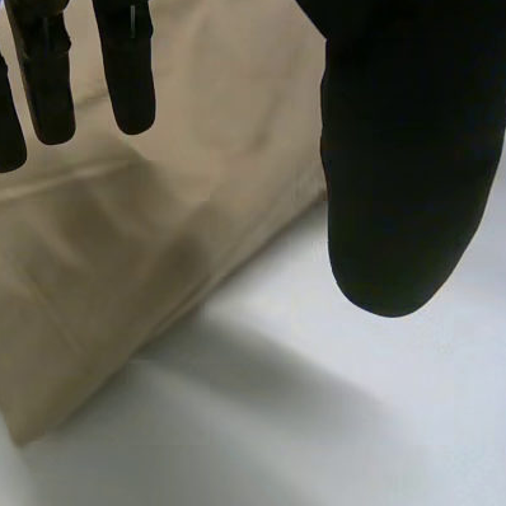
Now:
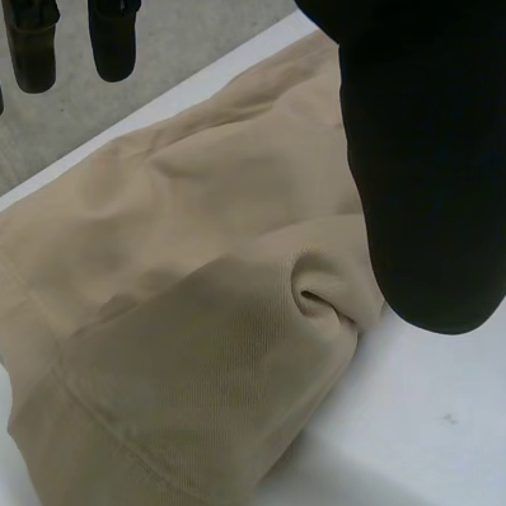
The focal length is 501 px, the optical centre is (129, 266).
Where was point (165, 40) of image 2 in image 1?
out of view
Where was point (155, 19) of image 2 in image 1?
out of view
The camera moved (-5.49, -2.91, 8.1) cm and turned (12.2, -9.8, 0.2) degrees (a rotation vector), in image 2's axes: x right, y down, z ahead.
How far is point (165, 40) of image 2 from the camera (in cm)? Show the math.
Same point in image 1: out of view, so can't triangulate
Depth by eye ≈ 76.0 cm
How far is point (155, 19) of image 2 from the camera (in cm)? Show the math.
Same point in image 1: out of view, so can't triangulate
Depth by eye ≈ 74.4 cm
